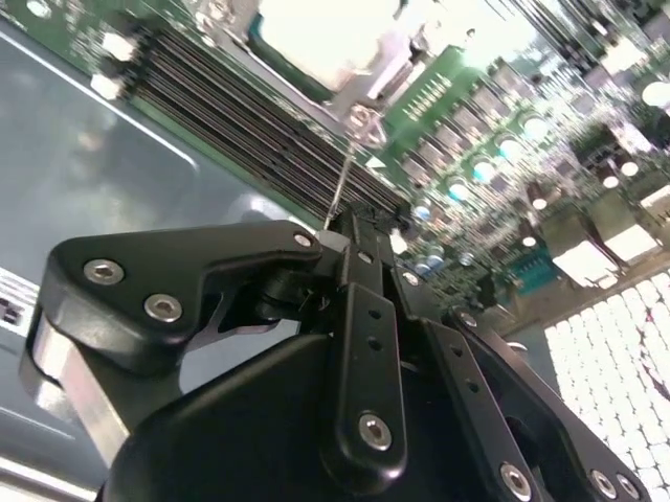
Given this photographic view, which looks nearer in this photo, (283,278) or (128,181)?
(283,278)

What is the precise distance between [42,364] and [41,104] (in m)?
0.153

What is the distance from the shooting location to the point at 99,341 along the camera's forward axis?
66 millimetres

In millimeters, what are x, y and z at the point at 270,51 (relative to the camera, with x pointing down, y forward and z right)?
(-79, 166, -25)

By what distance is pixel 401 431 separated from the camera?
0.065 meters

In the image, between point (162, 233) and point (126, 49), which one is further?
point (126, 49)

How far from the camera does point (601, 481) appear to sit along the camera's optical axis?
77mm

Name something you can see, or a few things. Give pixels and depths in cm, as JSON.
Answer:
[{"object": "thin locking lever", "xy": [340, 188], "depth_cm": 20.3}]

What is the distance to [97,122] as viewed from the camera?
0.185 m

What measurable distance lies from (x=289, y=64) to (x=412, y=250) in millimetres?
114

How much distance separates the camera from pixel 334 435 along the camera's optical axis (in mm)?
60

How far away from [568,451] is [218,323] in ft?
0.258

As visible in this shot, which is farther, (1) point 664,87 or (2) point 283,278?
(1) point 664,87

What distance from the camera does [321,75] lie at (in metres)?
0.166

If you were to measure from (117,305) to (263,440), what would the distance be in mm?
31

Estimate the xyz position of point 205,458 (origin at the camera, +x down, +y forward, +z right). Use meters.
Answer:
(0.028, 0.054, -0.017)

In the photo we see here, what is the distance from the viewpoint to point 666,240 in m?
0.170

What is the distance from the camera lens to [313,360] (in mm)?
79
